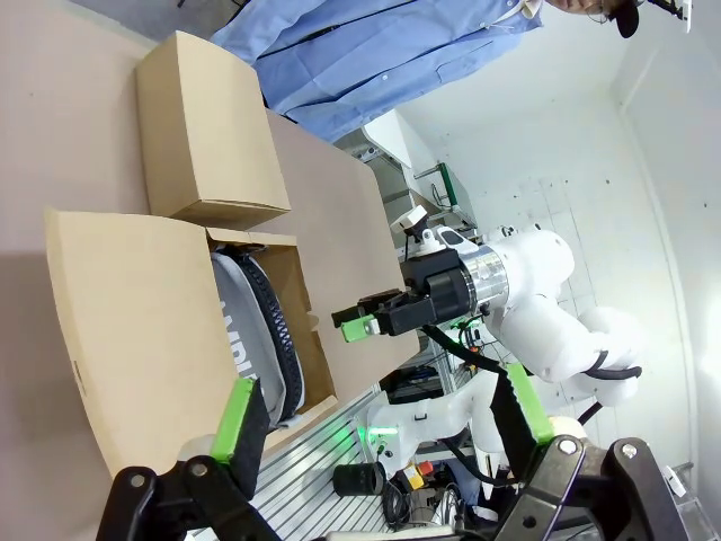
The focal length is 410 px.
Report the depth value at the spot at (281, 334). I need it in centimetres. Return JSON.

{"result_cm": 44.1}

What distance is the spot at (285, 396) from the camera at, in centimetres? Return JSON.

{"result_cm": 43.5}

Need to know the nearer one: the spot at (219, 512) or the spot at (676, 99). Return JSON.

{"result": "spot at (219, 512)"}

The spot at (7, 225) is it farther from camera than the spot at (590, 215)? Return JSON.

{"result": false}

Guess how far the spot at (125, 179) is from the lens. I need it in centimetres. Return JSON.

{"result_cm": 41.4}

